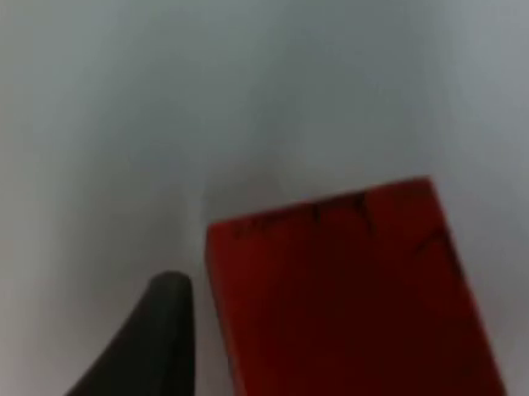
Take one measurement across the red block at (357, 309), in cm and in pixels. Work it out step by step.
Actual size ~ 4.9 cm
Endpoints: (225, 339), (467, 285)
Apparent size = sqrt((467 - 225)**2 + (339 - 285)**2) = 248 px
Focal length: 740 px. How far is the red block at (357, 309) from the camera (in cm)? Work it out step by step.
Distance = focal length * actual size / apparent size = 740 * 4.9 / 248 = 14.6 cm
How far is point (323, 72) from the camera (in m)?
0.218
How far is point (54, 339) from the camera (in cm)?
18.6
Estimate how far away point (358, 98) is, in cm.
21.5
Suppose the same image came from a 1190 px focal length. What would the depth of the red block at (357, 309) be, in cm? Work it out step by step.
Distance = focal length * actual size / apparent size = 1190 * 4.9 / 248 = 23.5 cm
